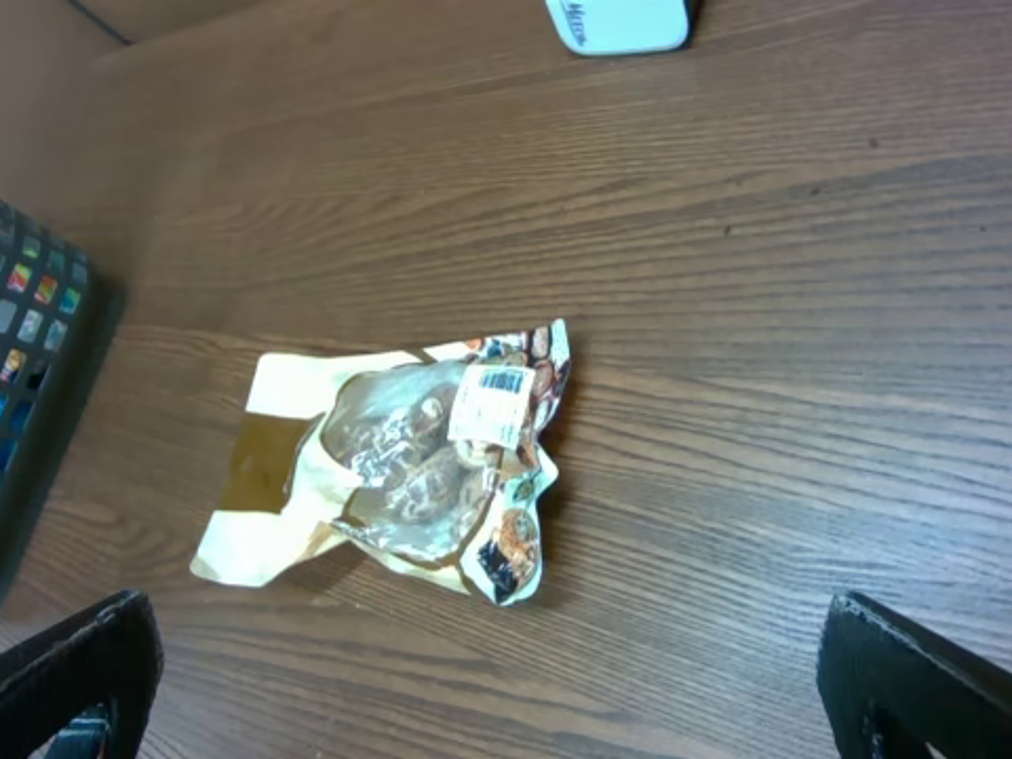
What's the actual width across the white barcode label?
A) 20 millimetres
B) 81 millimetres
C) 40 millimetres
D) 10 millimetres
C
